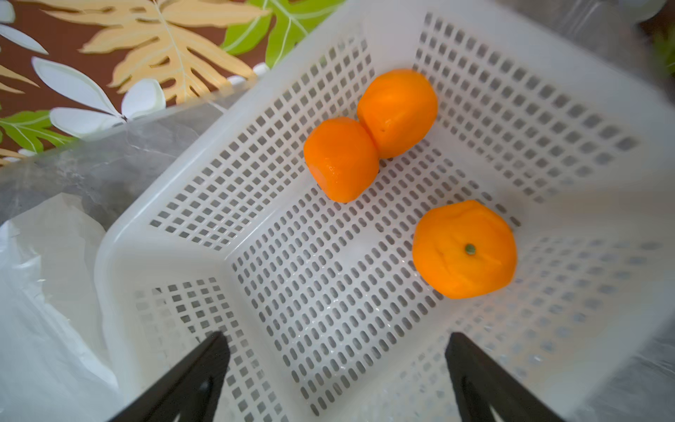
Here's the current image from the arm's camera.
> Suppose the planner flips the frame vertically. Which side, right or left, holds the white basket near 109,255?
Left
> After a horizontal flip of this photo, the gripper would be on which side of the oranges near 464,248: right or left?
Right
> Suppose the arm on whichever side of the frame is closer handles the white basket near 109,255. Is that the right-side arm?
No
